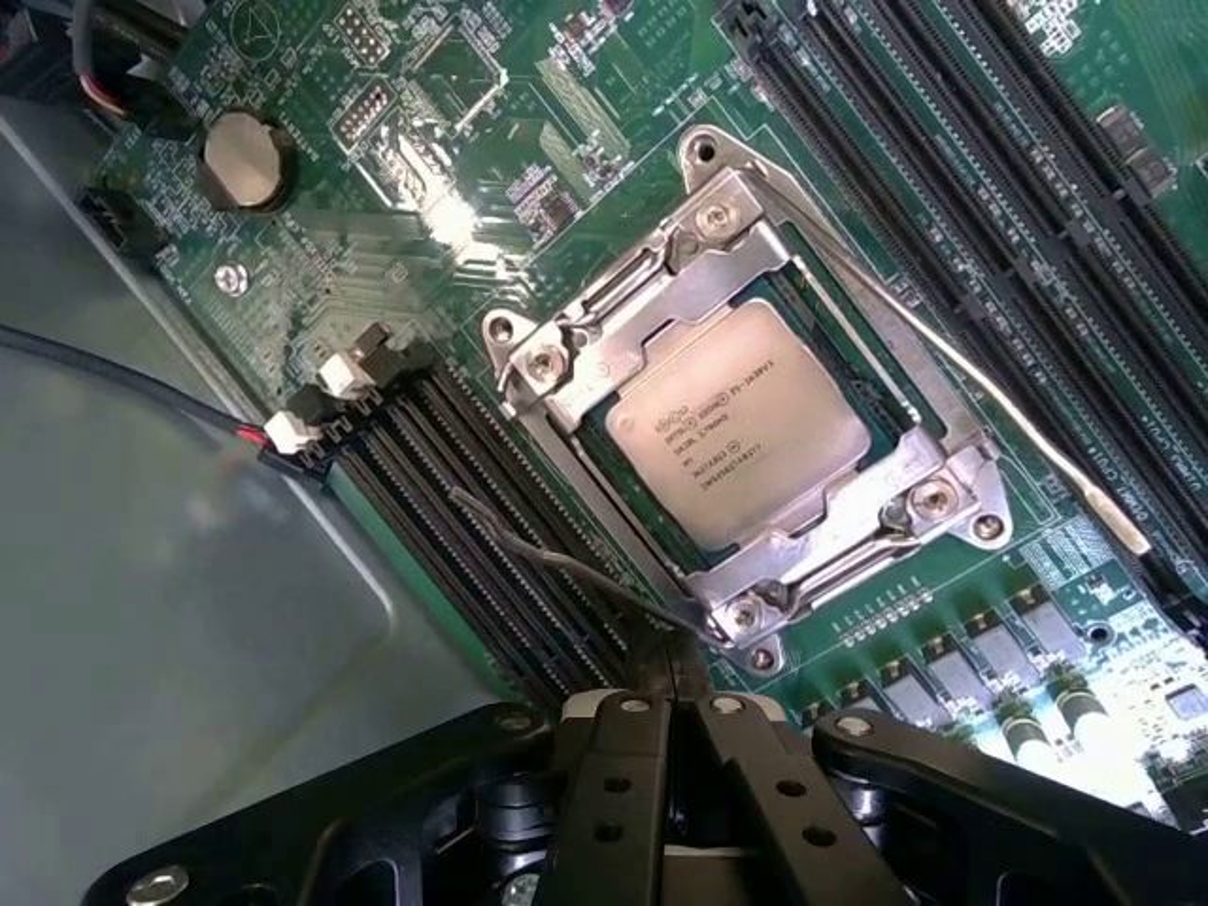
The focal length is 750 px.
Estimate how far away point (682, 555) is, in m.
0.164
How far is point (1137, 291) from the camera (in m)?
0.132
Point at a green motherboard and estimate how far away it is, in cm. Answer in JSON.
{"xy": [944, 170], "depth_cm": 13.4}
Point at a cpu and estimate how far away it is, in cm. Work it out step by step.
Position in the image: (742, 440)
Edge pixels: (647, 487), (817, 362)
Apparent size = √((817 − 647)² + (487 − 362)²) = 211 px
Actual size ≈ 4.3 cm
Depth = focal length × actual size ÷ apparent size = 750 × 4.3 ÷ 211 = 15.3 cm
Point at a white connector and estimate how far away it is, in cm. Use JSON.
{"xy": [302, 433], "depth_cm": 16.6}
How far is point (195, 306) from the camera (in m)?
0.185
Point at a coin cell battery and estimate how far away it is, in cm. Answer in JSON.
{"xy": [250, 159], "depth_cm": 16.5}
